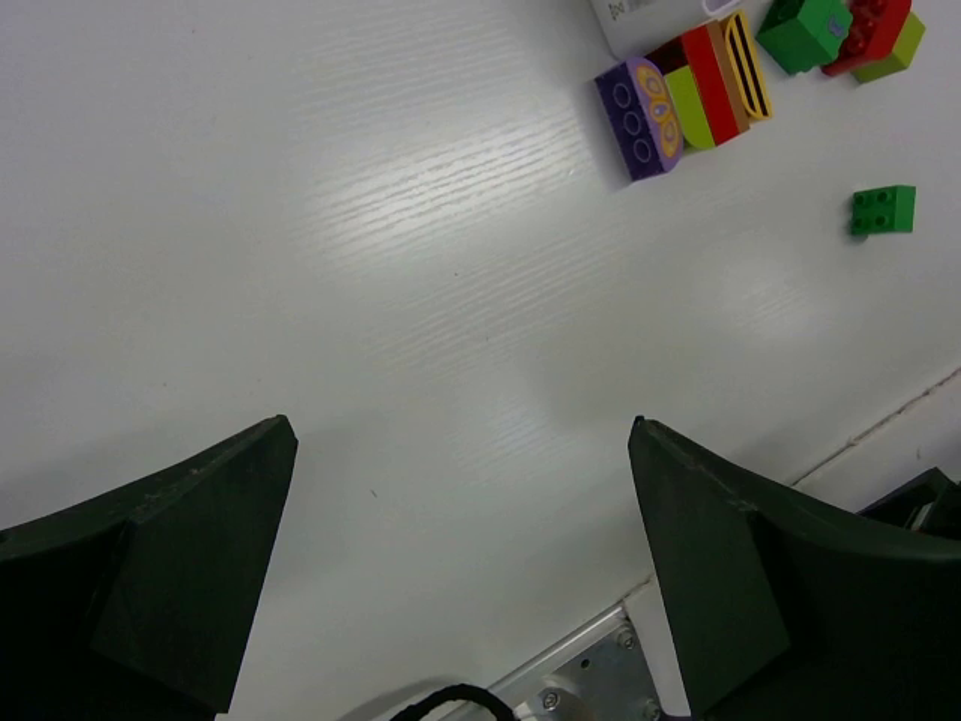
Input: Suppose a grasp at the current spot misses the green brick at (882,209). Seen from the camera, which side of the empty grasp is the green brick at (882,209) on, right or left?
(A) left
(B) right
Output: (B)
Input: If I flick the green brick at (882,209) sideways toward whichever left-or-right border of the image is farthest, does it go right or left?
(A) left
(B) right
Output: (A)
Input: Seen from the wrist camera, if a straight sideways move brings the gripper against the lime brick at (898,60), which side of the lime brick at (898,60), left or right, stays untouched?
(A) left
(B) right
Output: (B)
